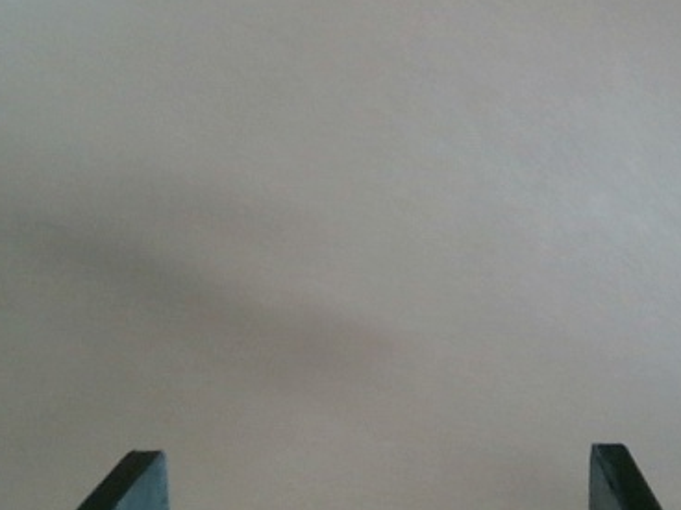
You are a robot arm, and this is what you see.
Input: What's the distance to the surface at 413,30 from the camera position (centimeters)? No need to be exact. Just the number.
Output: 38
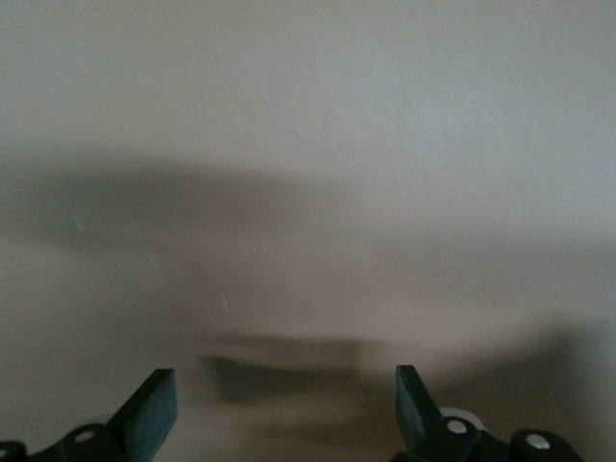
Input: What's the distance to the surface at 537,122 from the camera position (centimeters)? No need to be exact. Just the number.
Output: 15
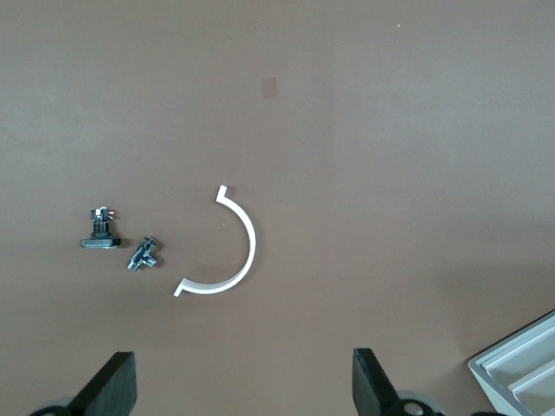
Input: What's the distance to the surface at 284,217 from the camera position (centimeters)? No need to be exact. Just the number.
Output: 59
